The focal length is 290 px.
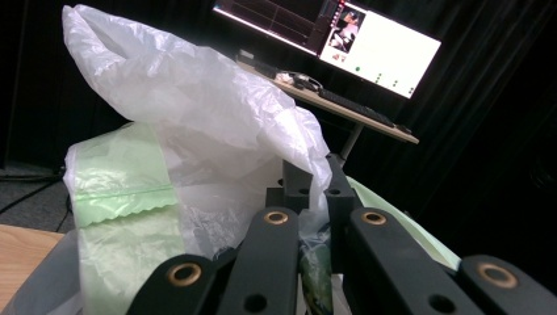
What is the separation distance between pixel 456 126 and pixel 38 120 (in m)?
2.546

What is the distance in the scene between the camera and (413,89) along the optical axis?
1.617 meters

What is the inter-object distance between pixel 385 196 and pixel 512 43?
1388 millimetres

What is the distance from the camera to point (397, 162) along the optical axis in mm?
2201

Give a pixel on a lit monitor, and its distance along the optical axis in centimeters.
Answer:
[388,49], 156.6 centimeters

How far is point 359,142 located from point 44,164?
71.95 inches

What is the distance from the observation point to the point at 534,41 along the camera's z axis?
41.23 inches

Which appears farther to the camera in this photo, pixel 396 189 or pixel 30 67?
pixel 396 189

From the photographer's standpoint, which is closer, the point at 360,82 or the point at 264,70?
the point at 264,70

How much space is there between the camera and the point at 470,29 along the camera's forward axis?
1.873m

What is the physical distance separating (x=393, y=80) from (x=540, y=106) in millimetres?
670

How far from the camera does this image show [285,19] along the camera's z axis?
1490 mm

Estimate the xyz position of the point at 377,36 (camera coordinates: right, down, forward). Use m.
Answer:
(0.539, -0.669, 1.551)

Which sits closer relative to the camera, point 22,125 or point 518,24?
point 22,125

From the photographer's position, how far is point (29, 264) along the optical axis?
0.279 meters

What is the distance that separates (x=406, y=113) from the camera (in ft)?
6.714

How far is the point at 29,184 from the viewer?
1149 millimetres

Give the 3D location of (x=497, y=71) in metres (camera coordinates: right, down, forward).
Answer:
(1.574, -0.627, 2.039)
